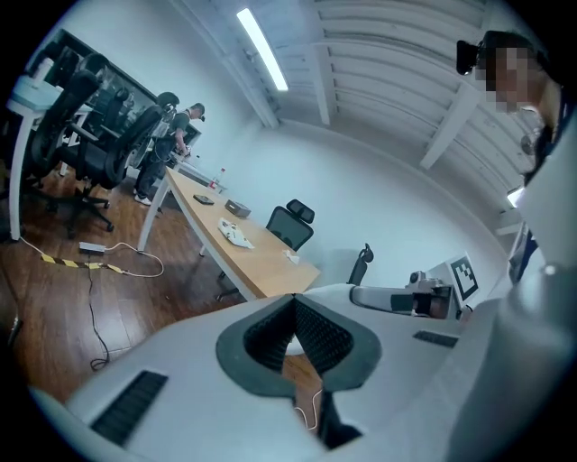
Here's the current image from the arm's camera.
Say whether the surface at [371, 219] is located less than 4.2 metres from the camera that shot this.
Yes

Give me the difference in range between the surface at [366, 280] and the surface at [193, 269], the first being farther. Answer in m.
0.42

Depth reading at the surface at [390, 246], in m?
1.58

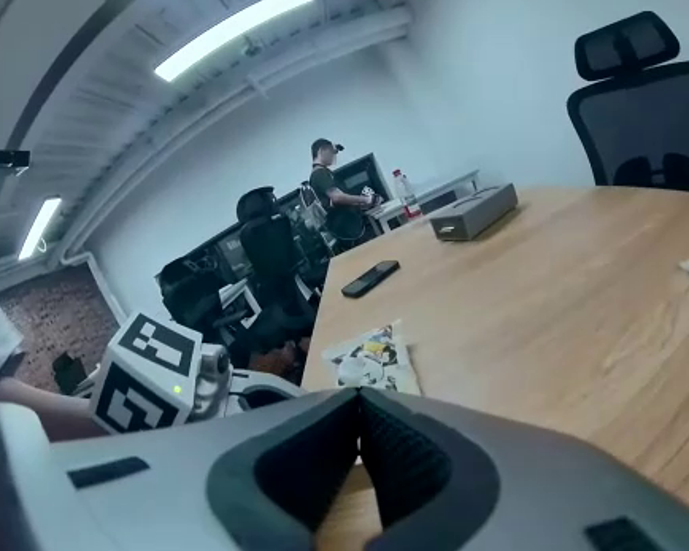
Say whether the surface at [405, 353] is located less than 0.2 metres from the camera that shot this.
No

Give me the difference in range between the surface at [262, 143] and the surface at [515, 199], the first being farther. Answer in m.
2.08

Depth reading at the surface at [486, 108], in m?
1.49

